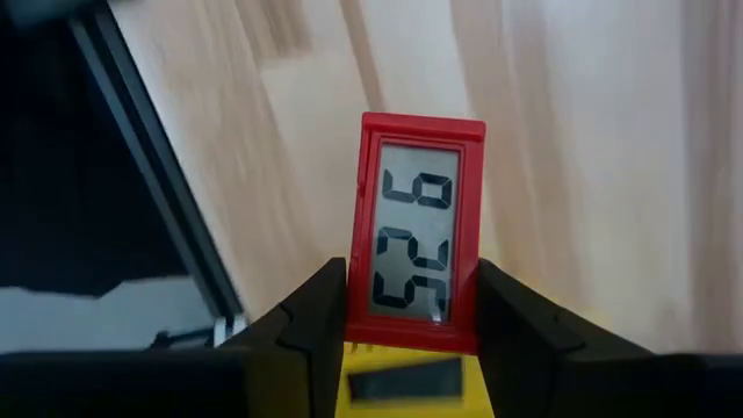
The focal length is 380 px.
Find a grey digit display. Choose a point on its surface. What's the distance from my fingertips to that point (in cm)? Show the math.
Where the fingertips would meet: at (409, 275), depth ≈ 10.9 cm
Grey digit display: at (419, 170), depth ≈ 9.6 cm
Forward = object depth − fingertip depth = 9.6 − 10.9 = -1.3 cm
Right of the fingertips ≈ 0.1 cm
Down from the fingertips ≈ -2.9 cm
Total distance = √(forward² + right² + down²) = √((-1.3)² + 0.1² + (-2.9)²) = 3.2 cm
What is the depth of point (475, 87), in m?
0.168
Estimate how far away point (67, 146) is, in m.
0.185
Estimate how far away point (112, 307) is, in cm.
21.5
